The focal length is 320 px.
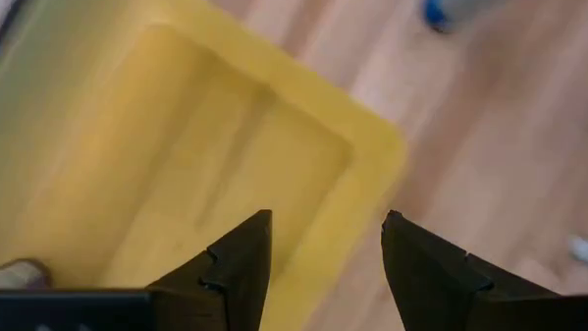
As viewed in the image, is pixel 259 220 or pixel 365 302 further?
pixel 365 302

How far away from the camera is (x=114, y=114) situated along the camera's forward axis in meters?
0.220

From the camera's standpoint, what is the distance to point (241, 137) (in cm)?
22.2

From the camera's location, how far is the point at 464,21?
0.213 m

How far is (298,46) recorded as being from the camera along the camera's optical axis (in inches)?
8.63

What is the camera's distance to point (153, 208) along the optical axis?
0.732 feet

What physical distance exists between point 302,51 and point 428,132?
0.106 m

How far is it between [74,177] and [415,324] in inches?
9.35

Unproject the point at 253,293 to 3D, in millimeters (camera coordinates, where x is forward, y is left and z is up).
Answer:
(76, 10, -31)

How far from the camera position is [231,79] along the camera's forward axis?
21.9cm

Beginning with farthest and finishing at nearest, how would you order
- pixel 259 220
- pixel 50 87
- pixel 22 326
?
pixel 50 87 > pixel 259 220 > pixel 22 326

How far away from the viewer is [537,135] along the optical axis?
231 mm

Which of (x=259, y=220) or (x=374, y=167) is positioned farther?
(x=374, y=167)

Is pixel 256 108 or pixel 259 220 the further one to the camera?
pixel 256 108

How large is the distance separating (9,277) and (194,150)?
0.454 ft

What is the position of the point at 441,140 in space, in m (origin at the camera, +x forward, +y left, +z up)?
(0.228, -0.107, 0.018)

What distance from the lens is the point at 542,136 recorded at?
232 mm

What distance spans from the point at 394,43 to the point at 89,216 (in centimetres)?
24.6

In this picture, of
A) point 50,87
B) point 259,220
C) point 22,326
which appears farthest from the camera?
point 50,87

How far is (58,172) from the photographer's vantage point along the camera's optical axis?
0.222m

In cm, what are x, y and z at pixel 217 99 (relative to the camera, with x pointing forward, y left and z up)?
(22.0, 5.2, 4.5)

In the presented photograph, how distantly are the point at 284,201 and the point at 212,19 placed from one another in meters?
0.133

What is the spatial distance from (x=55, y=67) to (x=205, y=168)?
0.384ft
